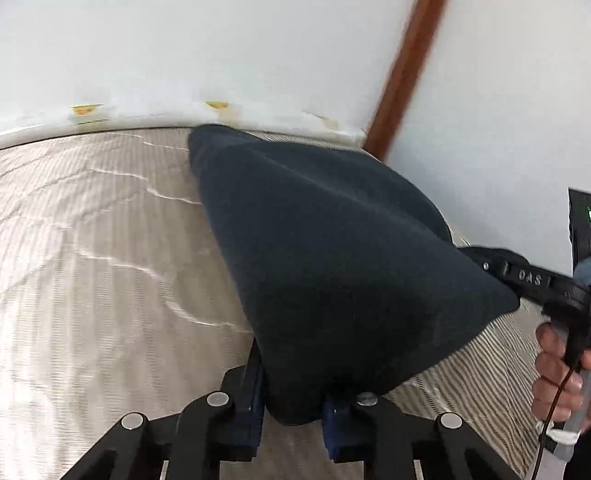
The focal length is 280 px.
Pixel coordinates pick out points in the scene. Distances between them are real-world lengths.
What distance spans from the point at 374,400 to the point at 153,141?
42.6cm

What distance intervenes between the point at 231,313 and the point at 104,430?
4.20 inches

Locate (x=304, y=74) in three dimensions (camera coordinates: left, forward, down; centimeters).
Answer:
(-2.1, 53.5, -36.3)

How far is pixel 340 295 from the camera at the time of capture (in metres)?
0.105

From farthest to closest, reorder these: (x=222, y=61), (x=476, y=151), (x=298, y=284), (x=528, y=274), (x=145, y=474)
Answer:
(x=476, y=151), (x=222, y=61), (x=528, y=274), (x=298, y=284), (x=145, y=474)

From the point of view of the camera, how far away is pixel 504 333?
0.244 m

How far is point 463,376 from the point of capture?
182 millimetres

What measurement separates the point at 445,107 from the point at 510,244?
0.343m

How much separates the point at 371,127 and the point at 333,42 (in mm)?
263

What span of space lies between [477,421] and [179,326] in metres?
0.230

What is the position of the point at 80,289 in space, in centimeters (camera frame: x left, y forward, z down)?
(14.5, 14.6, 2.9)

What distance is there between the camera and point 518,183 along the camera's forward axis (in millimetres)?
433

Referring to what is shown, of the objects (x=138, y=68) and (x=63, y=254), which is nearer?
(x=63, y=254)

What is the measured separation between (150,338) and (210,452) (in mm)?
110

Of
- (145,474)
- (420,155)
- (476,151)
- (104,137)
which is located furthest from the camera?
(420,155)

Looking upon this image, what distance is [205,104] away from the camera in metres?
0.458

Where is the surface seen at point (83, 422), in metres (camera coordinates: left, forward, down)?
(0.107, 0.087, 0.088)

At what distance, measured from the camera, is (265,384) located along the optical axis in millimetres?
86

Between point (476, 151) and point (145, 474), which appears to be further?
point (476, 151)

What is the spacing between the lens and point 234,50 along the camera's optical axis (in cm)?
43.7

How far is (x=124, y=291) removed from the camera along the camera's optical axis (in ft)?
0.515

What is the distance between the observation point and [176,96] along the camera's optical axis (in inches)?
17.45
